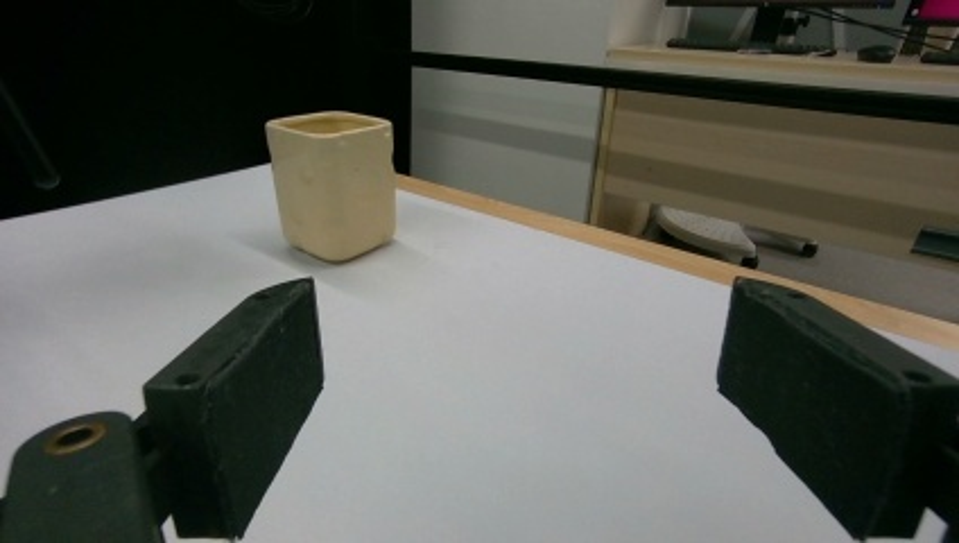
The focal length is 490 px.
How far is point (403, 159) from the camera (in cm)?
170.6
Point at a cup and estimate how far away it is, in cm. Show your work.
Position in the image: (333, 182)
Opposite edges: (277, 191), (396, 181)
Span in the image = sqrt((396 - 277)^2 + (191 - 181)^2) = 119 px
True span ≈ 9.9 cm
Distance = focal length * true span / span in the image = 490 * 9.9 / 119 = 40.8 cm
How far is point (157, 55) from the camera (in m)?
1.003
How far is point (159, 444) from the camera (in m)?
0.061
